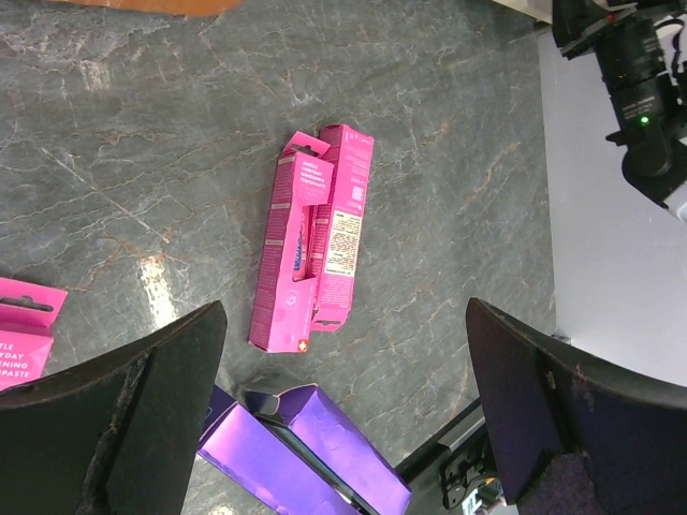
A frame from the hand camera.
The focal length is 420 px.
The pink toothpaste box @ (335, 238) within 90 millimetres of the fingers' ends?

no

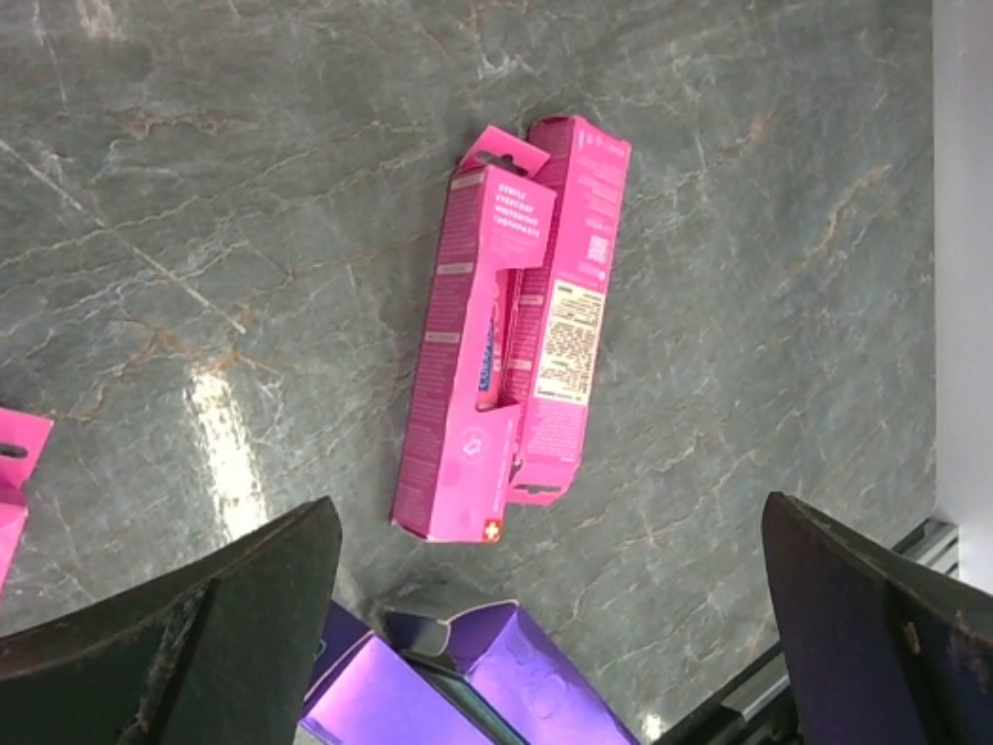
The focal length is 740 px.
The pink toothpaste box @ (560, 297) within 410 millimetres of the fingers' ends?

yes

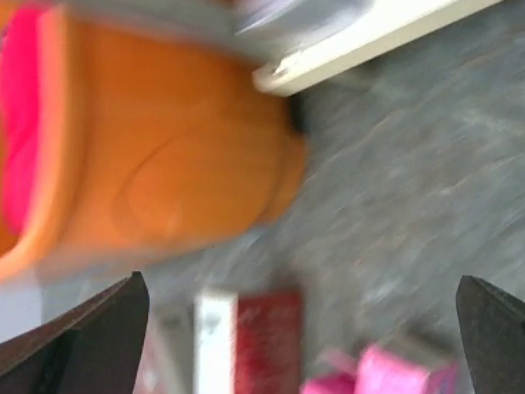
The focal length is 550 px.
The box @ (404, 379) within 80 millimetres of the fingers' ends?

no

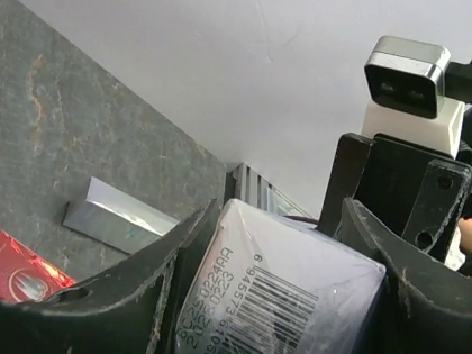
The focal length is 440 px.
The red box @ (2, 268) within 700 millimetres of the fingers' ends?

yes

